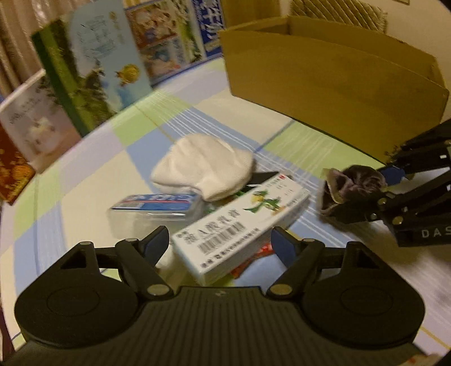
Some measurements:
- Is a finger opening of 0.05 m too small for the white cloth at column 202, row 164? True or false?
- true
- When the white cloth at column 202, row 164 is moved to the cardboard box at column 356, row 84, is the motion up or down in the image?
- up
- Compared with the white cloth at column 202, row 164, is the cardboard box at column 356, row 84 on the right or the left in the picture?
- right
